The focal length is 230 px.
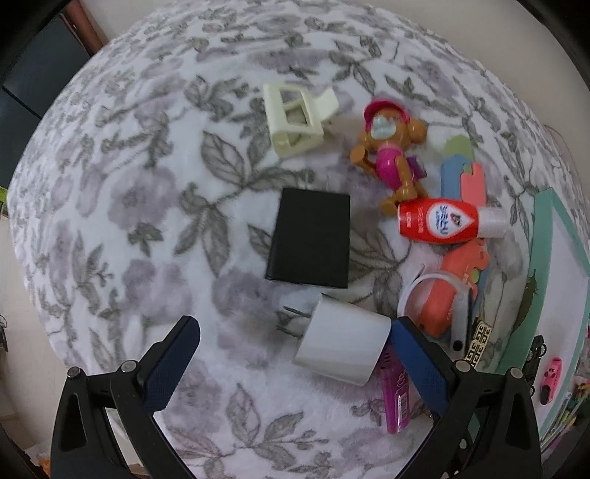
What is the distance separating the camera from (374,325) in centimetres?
10.6

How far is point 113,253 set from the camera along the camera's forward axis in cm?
13.9

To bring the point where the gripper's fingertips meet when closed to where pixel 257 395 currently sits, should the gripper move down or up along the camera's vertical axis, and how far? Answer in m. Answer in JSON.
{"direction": "down", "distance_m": 0.058}

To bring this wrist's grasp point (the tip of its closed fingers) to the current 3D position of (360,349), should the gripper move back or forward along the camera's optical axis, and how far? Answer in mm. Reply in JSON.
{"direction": "back", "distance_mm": 27}

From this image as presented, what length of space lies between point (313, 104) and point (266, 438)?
233mm

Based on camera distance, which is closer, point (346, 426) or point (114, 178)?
point (346, 426)

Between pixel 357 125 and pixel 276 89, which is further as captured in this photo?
pixel 357 125

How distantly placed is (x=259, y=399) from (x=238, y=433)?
0.125 ft

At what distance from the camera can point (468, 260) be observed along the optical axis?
11.4cm

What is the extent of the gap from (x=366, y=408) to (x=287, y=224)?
0.131 meters

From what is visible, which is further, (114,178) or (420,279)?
(114,178)

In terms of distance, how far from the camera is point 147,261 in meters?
0.138

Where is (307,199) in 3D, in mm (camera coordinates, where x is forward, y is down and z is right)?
(116, -28, 7)

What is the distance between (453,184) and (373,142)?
0.066 metres

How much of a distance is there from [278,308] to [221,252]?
0.050m

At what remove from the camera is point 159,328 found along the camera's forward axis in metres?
0.131

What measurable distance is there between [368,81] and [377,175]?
0.116 meters

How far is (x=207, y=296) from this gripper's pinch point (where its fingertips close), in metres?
0.055

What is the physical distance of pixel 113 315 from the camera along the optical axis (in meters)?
0.133

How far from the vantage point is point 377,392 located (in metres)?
0.124

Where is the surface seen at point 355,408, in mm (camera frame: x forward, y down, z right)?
(123, 105, 41)

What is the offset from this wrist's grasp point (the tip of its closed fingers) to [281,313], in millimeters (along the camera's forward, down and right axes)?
(2, 1, -7)

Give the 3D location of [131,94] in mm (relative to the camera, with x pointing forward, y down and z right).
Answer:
(164, -187, -190)

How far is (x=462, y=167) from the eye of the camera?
126 mm

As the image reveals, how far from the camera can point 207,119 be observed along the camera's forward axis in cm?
15.2
